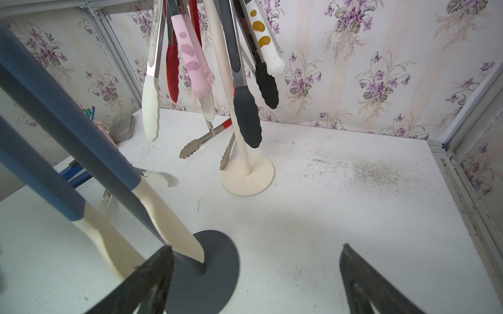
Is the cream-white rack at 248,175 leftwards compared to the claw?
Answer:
yep
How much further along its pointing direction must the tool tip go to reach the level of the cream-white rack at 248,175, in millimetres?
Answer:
331 millimetres
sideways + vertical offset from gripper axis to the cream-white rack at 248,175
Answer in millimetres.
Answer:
left by 16 millimetres and down by 161 millimetres
